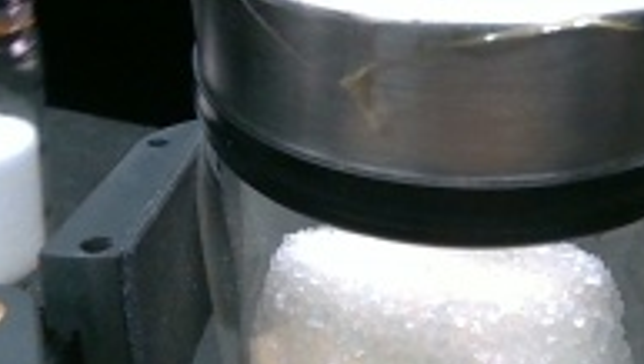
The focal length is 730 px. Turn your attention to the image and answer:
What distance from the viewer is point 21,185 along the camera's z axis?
0.223 m

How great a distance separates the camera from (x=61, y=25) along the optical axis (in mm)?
1477

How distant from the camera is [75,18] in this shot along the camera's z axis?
145.5cm

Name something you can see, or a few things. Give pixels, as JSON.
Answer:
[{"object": "jar", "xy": [455, 218]}]

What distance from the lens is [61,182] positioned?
1.038 ft
